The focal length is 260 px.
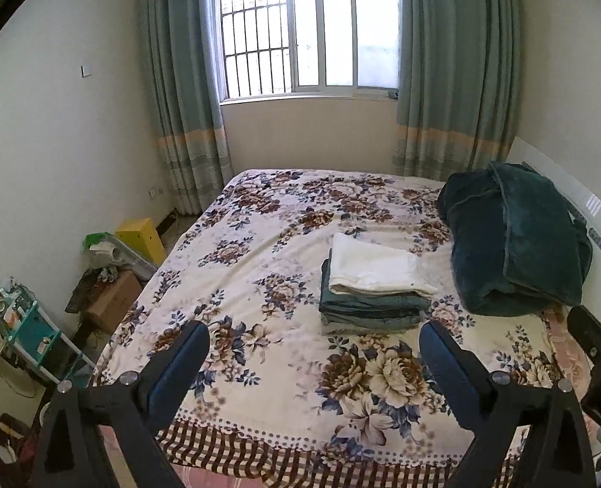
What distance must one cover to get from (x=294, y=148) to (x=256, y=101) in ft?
1.508

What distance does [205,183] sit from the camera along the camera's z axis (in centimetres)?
205.5

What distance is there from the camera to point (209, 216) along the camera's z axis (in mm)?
1379

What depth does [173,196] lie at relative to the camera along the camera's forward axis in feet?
7.287

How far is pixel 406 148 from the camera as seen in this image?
1590mm

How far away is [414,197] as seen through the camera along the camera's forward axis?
136.9 cm

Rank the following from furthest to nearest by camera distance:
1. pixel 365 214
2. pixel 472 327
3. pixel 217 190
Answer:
pixel 217 190
pixel 365 214
pixel 472 327

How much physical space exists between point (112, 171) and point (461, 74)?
246.5 centimetres

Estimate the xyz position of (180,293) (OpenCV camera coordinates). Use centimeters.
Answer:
(-46.6, 19.1, 93.4)

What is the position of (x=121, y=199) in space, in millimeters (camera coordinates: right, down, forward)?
(-1350, -332, 1622)

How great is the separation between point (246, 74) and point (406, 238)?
1748 mm

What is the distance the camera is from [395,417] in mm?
545

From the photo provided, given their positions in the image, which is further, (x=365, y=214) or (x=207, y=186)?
(x=207, y=186)

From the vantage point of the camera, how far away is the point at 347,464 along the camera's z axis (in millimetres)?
456

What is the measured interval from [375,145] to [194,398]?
1.800 metres

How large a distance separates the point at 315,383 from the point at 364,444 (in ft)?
0.730

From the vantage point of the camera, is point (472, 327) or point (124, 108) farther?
point (124, 108)

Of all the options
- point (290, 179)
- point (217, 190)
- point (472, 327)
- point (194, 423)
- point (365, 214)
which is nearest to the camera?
point (194, 423)

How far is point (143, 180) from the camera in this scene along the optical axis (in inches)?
72.13

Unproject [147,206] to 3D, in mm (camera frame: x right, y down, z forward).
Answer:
(-1294, -319, 1928)

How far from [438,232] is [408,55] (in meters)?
1.123

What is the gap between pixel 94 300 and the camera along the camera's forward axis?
1.213m

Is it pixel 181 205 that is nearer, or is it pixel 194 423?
pixel 194 423
